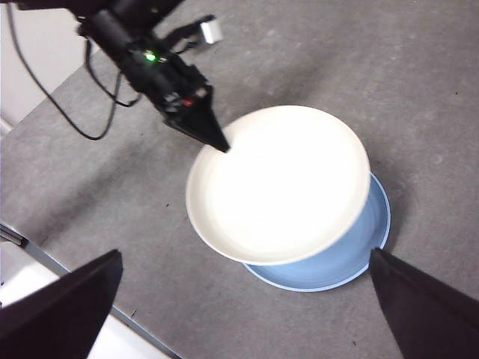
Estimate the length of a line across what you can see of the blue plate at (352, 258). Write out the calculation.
True size ≈ 15.8 cm
Opposite edges: (277, 286), (388, 209)
Apparent size = √((388 − 277)² + (286 − 209)²) = 135 px
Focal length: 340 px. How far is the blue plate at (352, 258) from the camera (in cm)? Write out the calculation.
Depth = focal length × true size / apparent size = 340 × 15.8 / 135 = 39.8 cm
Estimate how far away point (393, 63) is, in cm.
56.1
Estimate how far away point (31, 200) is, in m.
0.596
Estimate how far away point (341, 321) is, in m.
0.367
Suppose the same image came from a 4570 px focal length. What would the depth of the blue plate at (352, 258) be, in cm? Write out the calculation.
Depth = focal length × true size / apparent size = 4570 × 15.8 / 135 = 534.9 cm
